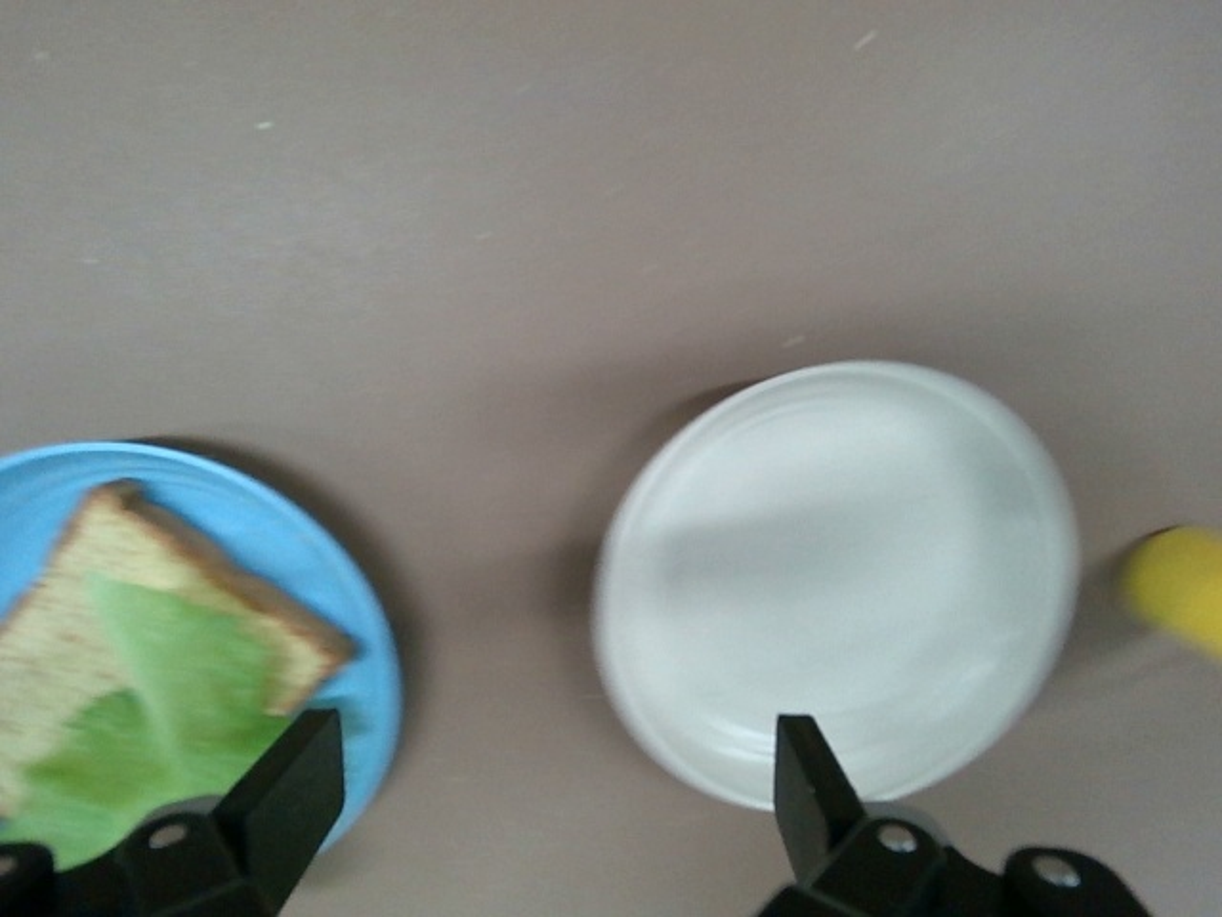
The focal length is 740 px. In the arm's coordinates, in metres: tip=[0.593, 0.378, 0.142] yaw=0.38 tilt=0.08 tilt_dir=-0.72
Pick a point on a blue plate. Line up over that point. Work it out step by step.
Blue plate: pixel (260, 530)
Spot straight below the gripper: (572, 538)
Error right in the image ~ -0.122 m
Error up in the image ~ 0.010 m
Image right, in the arm's axes = (cos(yaw), sin(yaw)) = (cos(0.38), sin(0.38)) = (0.929, 0.371)
Image up, in the arm's axes = (-sin(yaw), cos(yaw)) = (-0.371, 0.929)
Move = error right * image right + error up * image up = -0.122 * (0.929, 0.371) + 0.010 * (-0.371, 0.929) = (-0.117, -0.036) m
Target = tip + move = (0.593, 0.378) + (-0.117, -0.036) = (0.476, 0.342) m
Length of the move = sqrt((-0.117)**2 + (-0.036)**2) = 0.122 m
Lined up to begin with (within 0.02 m)? 0.122 >= 0.02, so no
